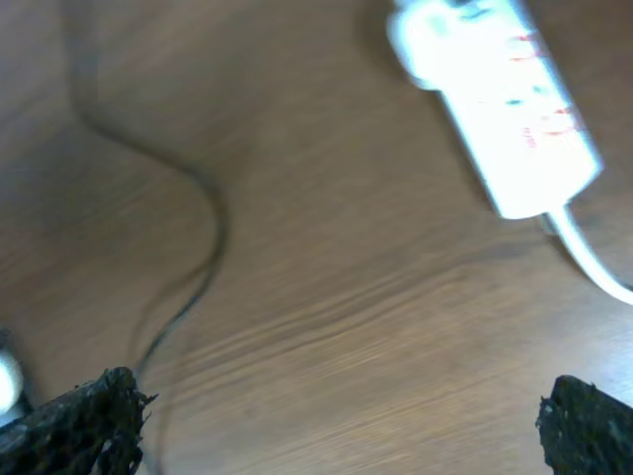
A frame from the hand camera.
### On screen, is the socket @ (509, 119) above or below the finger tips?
In the picture, the socket @ (509, 119) is above the finger tips.

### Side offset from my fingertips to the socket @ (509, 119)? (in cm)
About 10.7 cm to the right.

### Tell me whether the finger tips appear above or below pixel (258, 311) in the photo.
The finger tips appear below pixel (258, 311) in the photo.

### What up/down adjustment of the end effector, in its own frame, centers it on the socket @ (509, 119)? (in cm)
Shift 2.4 cm up.

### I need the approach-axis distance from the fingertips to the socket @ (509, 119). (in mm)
About 222 mm along the axis.

